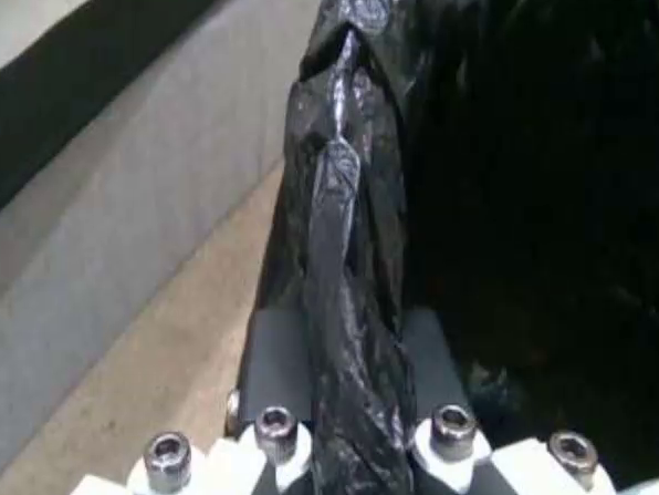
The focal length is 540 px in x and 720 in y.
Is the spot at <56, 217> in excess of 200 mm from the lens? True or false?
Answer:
True.
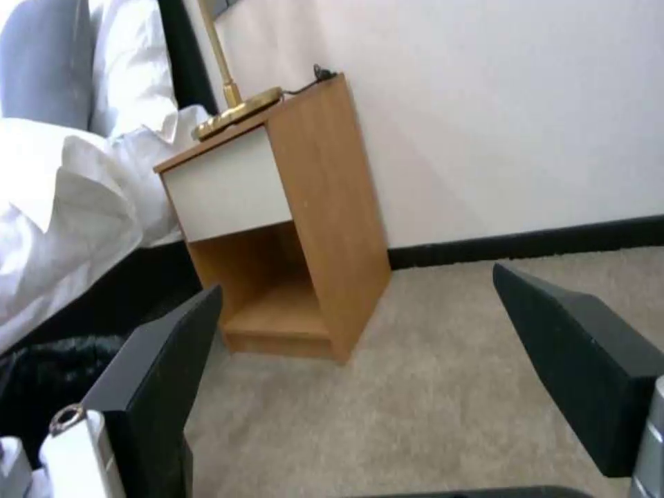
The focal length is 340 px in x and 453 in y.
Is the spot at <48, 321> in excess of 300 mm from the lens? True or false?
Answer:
True.
